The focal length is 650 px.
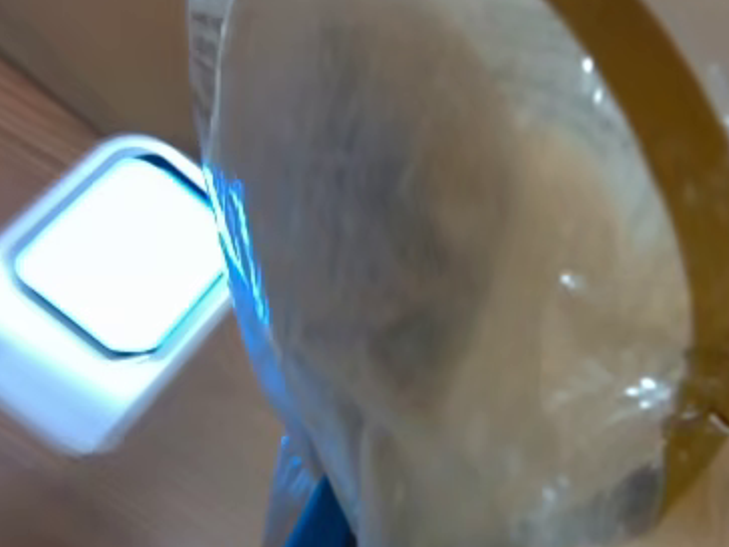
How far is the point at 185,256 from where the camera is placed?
30.6 cm

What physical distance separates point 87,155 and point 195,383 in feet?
0.499

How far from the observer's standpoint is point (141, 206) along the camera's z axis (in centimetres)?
30.6

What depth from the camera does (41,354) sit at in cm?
29.1

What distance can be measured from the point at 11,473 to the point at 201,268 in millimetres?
127

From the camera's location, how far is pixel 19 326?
28.7cm

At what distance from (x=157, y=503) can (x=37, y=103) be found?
244 mm

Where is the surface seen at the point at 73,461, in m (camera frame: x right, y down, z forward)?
(-0.139, 0.090, 0.324)

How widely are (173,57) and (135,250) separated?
0.406ft

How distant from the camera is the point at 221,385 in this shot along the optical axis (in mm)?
371

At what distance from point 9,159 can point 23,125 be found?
0.026 m

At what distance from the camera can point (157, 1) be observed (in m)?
0.340

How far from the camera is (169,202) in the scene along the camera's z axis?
30.9 centimetres

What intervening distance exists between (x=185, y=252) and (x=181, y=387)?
9.1cm

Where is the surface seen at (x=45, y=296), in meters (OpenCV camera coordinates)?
(-0.136, 0.010, 0.288)

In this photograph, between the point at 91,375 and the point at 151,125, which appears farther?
the point at 151,125

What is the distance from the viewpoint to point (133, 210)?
0.305 m

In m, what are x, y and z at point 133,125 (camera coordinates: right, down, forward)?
(-0.144, -0.093, 0.415)

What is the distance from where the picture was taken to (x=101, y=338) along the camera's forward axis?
29.1 cm
